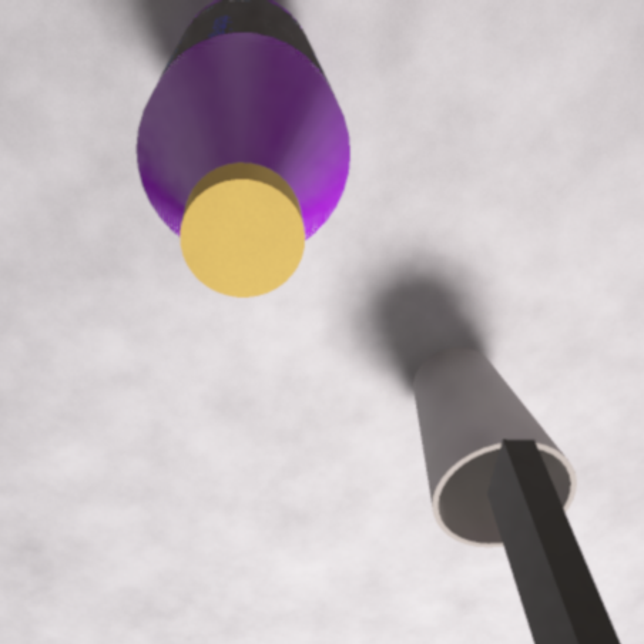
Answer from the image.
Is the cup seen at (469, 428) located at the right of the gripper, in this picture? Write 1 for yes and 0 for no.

1

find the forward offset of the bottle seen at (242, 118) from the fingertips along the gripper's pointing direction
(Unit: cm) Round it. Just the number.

10

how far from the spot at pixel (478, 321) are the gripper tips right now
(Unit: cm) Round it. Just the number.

34

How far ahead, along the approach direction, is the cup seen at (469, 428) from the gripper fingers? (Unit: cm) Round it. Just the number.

19

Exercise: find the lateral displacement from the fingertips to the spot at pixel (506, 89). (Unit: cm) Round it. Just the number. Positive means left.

-12

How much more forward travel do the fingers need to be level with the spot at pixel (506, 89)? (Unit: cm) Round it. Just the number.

29

